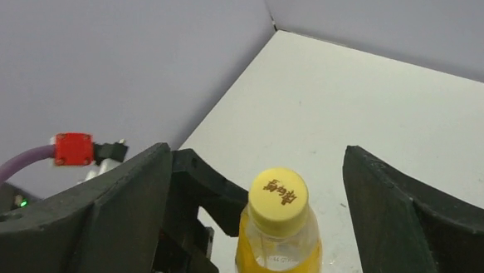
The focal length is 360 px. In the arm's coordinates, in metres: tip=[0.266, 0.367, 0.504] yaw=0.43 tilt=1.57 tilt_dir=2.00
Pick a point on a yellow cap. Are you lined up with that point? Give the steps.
Yellow cap: at (279, 188)
Spot straight below the gripper: (280, 190)
Error right in the picture ≈ 0.000 m
Error up in the picture ≈ 0.001 m
Picture right, in the arm's axes = (cos(yaw), sin(yaw)) = (cos(0.43), sin(0.43)) = (0.909, 0.417)
Picture up, in the arm's axes = (-sin(yaw), cos(yaw)) = (-0.417, 0.909)
Move = error right × picture right + error up × picture up = 0.000 × (0.909, 0.417) + 0.001 × (-0.417, 0.909) = (0.000, 0.001) m
Target = tip + move = (0.266, 0.367) + (0.000, 0.001) = (0.266, 0.368) m
Distance to move = √(0.000² + 0.001²) = 0.001 m
Lined up (within 0.02 m)? 0.001 < 0.02, so yes
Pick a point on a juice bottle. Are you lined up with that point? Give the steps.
Juice bottle: at (279, 250)
Spot straight below the gripper: (280, 190)
Error right in the picture ≈ -0.012 m
Error up in the picture ≈ -0.016 m
Picture right, in the arm's axes = (cos(yaw), sin(yaw)) = (cos(0.43), sin(0.43)) = (0.909, 0.417)
Picture up, in the arm's axes = (-sin(yaw), cos(yaw)) = (-0.417, 0.909)
Move = error right × picture right + error up × picture up = -0.012 × (0.909, 0.417) + (-0.016) × (-0.417, 0.909) = (-0.004, -0.020) m
Target = tip + move = (0.266, 0.367) + (-0.004, -0.020) = (0.262, 0.347) m
Distance to move = √((-0.004)² + (-0.020)²) = 0.02040 m
Lined up (within 0.02 m)? 0.02040 ≥ 0.02, so no
